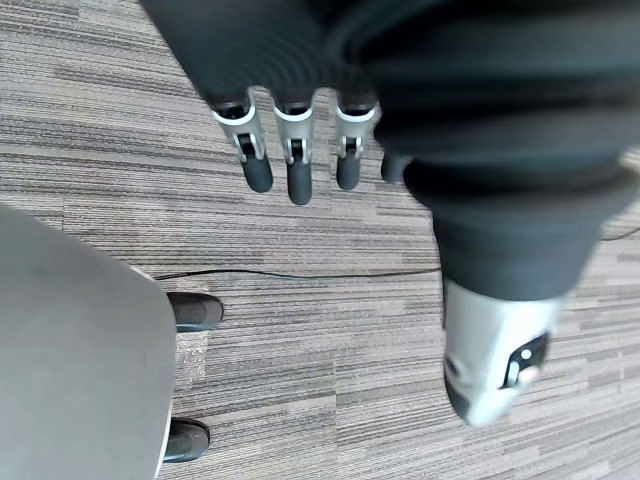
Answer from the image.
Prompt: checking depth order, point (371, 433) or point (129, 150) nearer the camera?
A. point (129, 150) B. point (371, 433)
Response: A

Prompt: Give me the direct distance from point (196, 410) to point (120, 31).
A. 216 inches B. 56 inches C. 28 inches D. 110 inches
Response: C

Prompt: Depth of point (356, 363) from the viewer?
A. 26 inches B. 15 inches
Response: A

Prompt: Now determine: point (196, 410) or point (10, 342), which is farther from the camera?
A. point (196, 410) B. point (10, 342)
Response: A

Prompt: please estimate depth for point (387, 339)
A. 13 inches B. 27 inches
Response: B

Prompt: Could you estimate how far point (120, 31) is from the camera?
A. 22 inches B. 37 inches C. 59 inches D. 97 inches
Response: A

